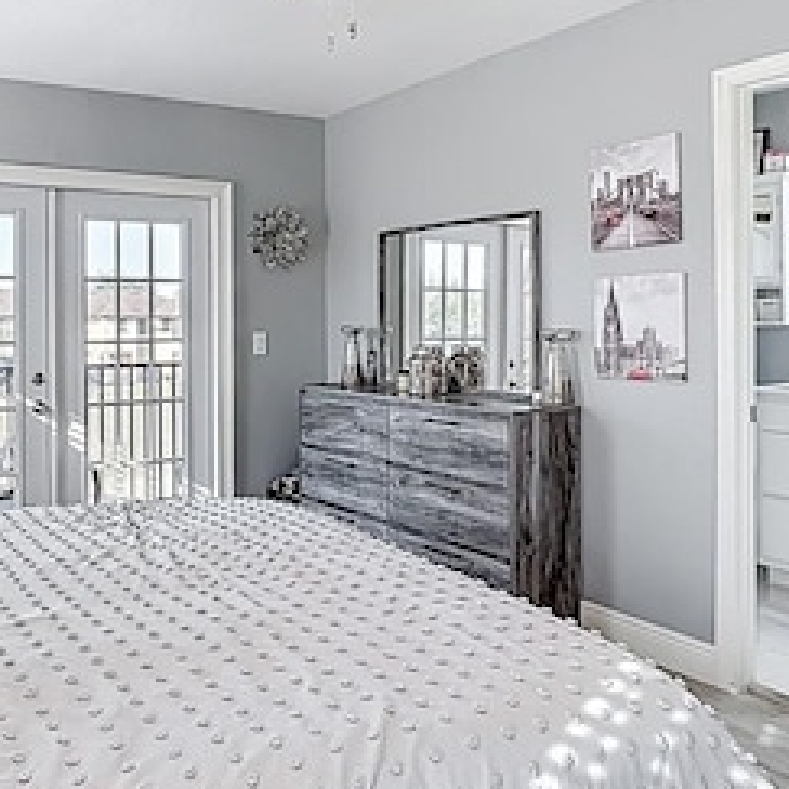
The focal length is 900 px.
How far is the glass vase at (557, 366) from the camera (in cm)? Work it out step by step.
Endpoints: (561, 327), (558, 404)
Actual span: about 33.4 cm
Apparent span = sqrt((561 - 558)^2 + (404 - 327)^2) = 77 px
Depth = focal length * actual span / apparent span = 900 * 33.4 / 77 = 390.4 cm
